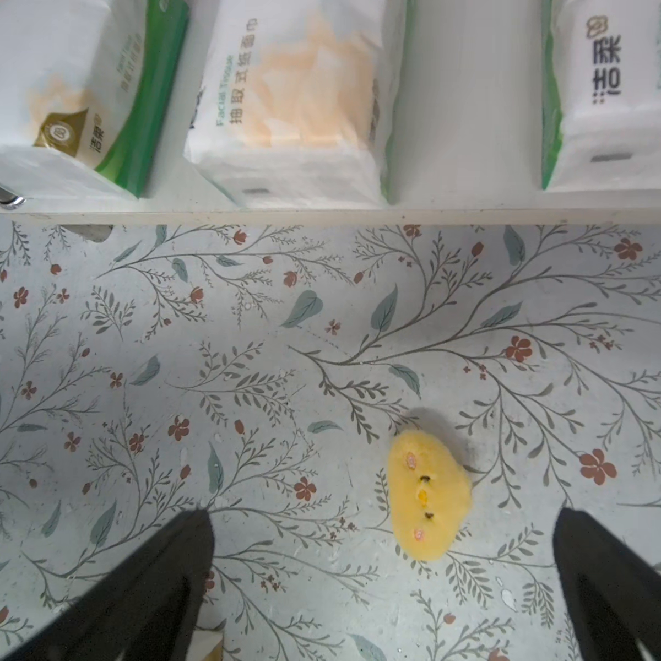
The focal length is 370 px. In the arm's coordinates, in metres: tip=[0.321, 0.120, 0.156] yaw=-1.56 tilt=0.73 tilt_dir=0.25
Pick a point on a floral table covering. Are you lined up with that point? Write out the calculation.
Floral table covering: at (645, 379)
Spot straight below the gripper: (427, 474)
Gap right in the picture ≈ 0.129 m
Gap up in the picture ≈ 0.050 m
Picture right, in the arm's axes = (cos(yaw), sin(yaw)) = (cos(-1.56), sin(-1.56)) = (0.011, -1.000)
Picture up, in the arm's axes = (-sin(yaw), cos(yaw)) = (1.000, 0.011)
Move = gap right × picture right + gap up × picture up = 0.129 × (0.011, -1.000) + 0.050 × (1.000, 0.011) = (0.051, -0.128) m
Target = tip + move = (0.321, 0.120) + (0.051, -0.128) = (0.372, -0.008) m
Distance to move = √(0.051² + (-0.128)²) = 0.138 m
Lined up (within 0.02 m)? 0.138 ≥ 0.02, so no
